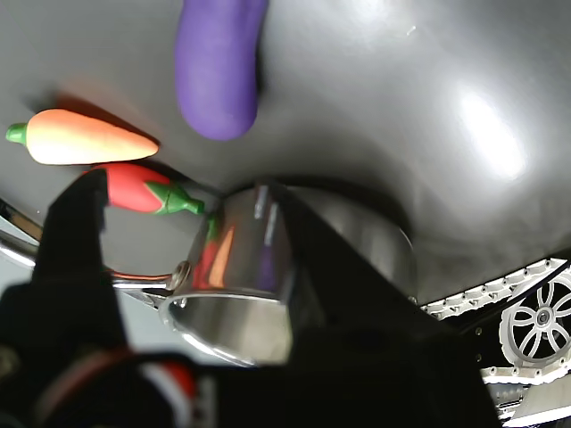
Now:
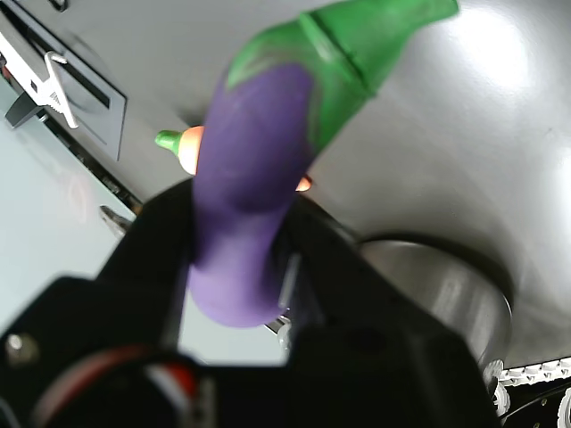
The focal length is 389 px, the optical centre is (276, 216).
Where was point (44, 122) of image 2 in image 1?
out of view
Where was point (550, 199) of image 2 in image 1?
[431, 110]
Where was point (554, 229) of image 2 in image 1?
[443, 144]
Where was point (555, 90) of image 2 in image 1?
out of view
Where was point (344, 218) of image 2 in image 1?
[203, 175]
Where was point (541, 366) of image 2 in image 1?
[463, 295]
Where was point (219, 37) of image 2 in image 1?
[50, 13]
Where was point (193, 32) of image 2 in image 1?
[26, 15]
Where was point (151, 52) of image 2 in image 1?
out of view
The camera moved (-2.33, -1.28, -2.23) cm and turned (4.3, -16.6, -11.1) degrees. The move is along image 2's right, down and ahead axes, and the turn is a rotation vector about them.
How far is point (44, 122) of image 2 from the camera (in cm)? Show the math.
Same point in image 1: out of view, so can't triangulate
Depth by eye ≈ 54.0 cm
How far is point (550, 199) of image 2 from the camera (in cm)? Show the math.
Same point in image 1: (431, 110)
Lens distortion: too large to triangulate
Depth by eye ≈ 19.4 cm
